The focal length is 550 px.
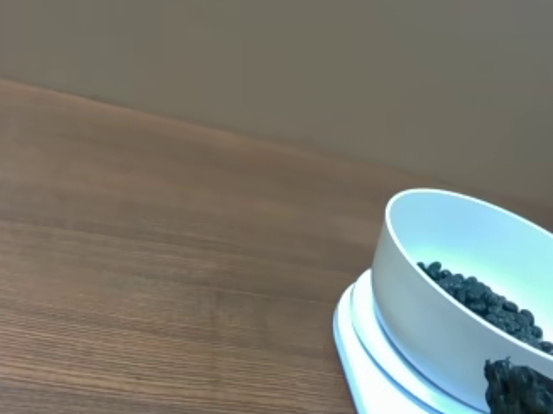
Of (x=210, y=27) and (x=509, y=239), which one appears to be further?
(x=210, y=27)

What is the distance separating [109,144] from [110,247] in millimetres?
158

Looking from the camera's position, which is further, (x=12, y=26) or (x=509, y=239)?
(x=12, y=26)

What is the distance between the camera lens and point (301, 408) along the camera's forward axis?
0.32 meters

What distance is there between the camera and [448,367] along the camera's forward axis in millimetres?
295

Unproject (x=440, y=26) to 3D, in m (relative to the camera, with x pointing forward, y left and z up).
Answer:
(0.589, -0.173, 0.192)

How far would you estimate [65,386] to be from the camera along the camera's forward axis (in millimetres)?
278

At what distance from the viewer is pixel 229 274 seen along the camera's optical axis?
0.40m

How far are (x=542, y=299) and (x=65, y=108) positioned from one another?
1.485 feet

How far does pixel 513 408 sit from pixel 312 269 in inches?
13.78

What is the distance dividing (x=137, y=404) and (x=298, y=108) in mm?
408

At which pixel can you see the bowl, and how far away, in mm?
(513, 313), 377 mm

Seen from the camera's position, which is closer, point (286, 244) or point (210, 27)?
point (286, 244)

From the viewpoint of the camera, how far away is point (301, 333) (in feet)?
1.23

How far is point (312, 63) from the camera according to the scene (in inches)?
23.31

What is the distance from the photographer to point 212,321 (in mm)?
356

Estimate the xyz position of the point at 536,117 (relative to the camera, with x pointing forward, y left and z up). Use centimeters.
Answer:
(66.6, -30.8, 10.7)

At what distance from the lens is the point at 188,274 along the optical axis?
1.270 ft
